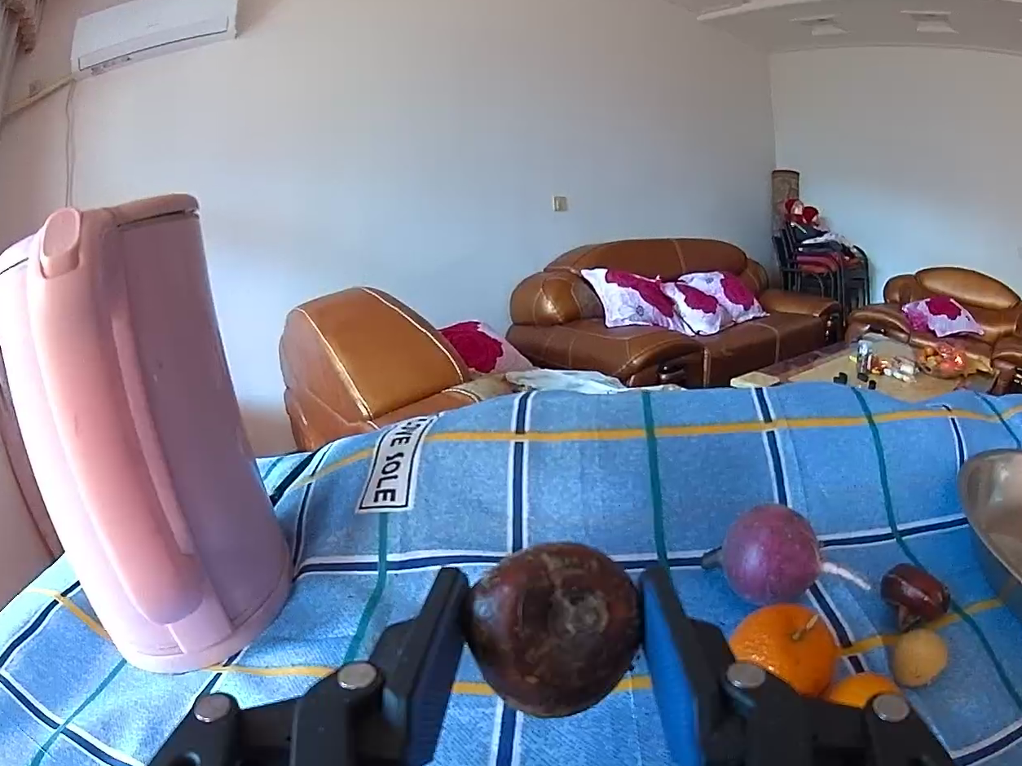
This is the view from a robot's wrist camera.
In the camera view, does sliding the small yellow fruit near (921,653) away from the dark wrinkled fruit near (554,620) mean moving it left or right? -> right
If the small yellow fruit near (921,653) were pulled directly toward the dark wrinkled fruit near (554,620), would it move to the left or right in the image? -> left
